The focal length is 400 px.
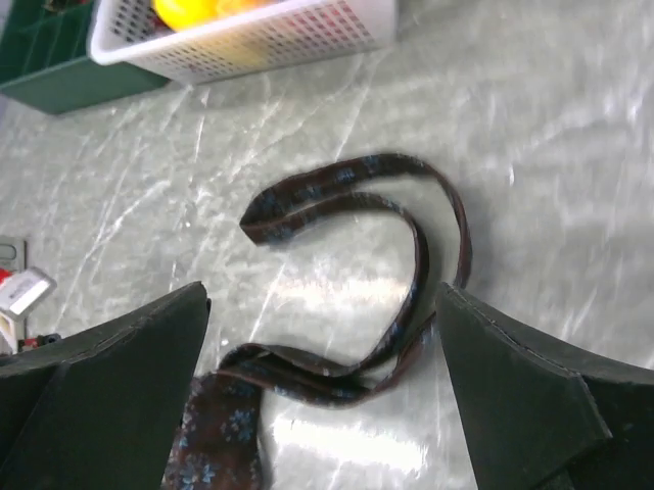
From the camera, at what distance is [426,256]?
1.002 ft

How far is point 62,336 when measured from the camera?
48.8cm

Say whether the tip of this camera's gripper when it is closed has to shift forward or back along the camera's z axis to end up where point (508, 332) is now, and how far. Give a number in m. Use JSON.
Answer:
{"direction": "back", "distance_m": 0.054}

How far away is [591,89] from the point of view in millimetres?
289

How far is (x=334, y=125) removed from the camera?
1.253 feet

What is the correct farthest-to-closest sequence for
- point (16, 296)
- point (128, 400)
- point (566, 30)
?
point (16, 296) → point (566, 30) → point (128, 400)

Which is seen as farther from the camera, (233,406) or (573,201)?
(233,406)

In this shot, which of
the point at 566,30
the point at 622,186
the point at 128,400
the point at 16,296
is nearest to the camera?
the point at 128,400

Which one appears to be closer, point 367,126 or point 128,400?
point 128,400

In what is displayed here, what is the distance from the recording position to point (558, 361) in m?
0.077

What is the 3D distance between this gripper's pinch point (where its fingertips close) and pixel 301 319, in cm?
20.6

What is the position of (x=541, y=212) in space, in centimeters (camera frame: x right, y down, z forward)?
(14.7, -2.1, 28.4)

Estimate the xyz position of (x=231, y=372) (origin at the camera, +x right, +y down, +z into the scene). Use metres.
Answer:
(-0.082, 0.103, 0.319)

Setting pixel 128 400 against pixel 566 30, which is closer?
pixel 128 400

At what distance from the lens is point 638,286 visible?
0.819 ft

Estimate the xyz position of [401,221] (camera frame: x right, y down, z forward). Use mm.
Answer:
(54, -18, 329)

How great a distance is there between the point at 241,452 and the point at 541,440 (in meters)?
0.302

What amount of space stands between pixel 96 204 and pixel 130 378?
0.508m

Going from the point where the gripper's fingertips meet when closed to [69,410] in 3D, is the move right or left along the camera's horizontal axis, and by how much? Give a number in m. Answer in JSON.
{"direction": "left", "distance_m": 0.043}

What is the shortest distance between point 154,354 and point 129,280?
0.400m

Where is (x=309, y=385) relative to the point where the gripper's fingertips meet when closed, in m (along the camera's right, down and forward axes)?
(-0.014, 0.088, 0.151)

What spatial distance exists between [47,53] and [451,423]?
28.50 inches

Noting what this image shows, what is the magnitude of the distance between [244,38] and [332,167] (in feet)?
0.481

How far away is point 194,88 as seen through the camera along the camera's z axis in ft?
1.599

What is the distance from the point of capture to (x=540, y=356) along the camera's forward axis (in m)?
0.081

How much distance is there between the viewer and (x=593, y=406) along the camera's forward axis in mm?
59

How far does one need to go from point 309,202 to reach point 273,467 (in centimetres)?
22.7
